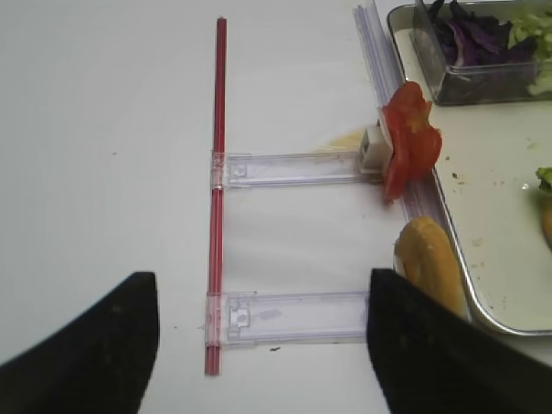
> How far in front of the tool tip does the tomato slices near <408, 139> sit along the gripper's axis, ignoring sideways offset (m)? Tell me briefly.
About 0.251 metres, forward only.
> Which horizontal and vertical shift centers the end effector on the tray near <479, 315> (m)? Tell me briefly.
0.153 metres right and 0.121 metres down in the gripper's frame.
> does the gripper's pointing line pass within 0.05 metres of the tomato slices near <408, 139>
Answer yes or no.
No.
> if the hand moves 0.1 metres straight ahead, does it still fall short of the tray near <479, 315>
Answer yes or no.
Yes.
